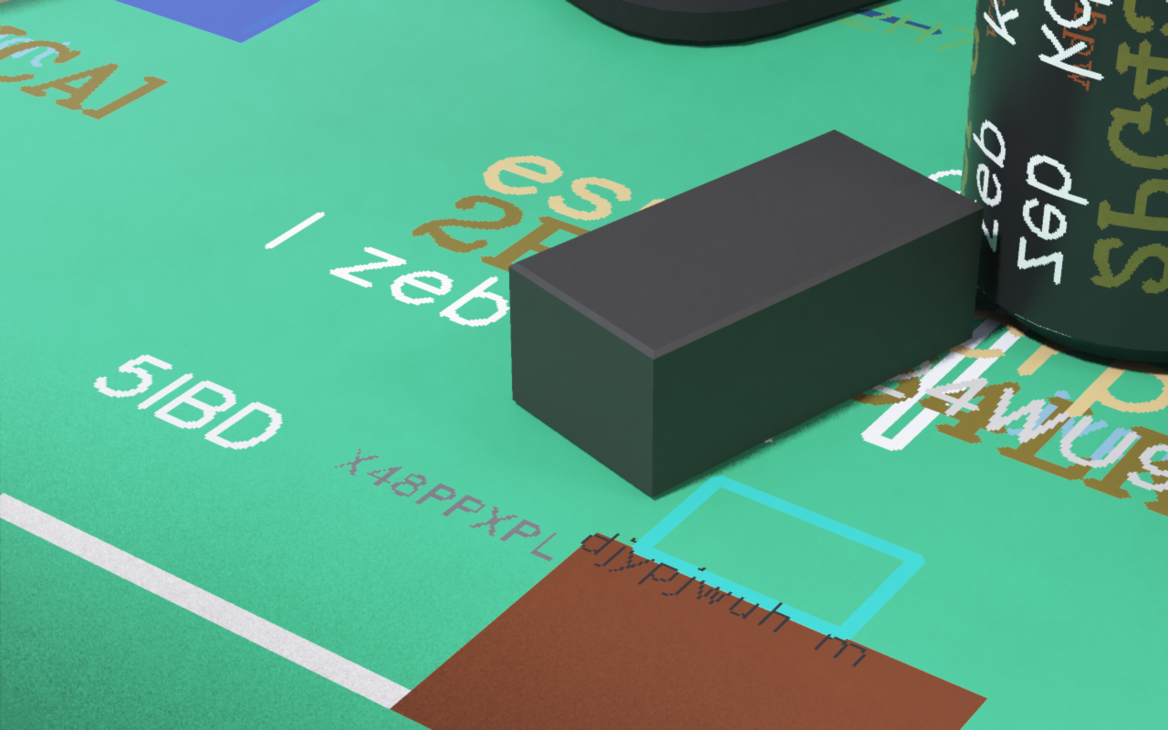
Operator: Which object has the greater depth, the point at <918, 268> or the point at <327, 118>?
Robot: point at <327, 118>
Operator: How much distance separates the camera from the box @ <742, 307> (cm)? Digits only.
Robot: 36.4
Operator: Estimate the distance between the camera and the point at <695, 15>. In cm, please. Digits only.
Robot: 48.8
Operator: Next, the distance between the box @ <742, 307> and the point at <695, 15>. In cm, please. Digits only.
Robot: 13.8
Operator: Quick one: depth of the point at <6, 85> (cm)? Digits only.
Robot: 48.1
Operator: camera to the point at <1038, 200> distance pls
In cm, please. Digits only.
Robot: 38.5
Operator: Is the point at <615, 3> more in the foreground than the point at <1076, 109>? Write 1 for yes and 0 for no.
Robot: 0
